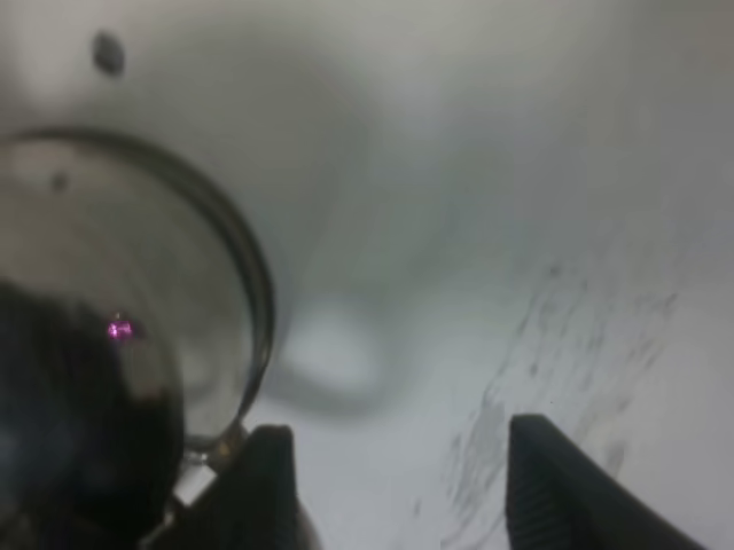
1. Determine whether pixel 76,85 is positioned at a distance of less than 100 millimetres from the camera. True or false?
False.
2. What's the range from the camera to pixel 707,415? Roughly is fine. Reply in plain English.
Its depth is about 212 millimetres.
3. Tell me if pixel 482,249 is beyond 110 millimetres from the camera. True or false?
True.
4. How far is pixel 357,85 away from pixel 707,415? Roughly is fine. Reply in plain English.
About 142 millimetres.
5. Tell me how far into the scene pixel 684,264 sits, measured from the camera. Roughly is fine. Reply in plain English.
Roughly 206 millimetres from the viewpoint.
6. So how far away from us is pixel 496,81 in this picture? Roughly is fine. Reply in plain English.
I'd estimate 195 millimetres.
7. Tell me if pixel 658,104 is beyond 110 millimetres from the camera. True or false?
True.
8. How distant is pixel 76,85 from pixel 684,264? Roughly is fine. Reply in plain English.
I get 176 millimetres.
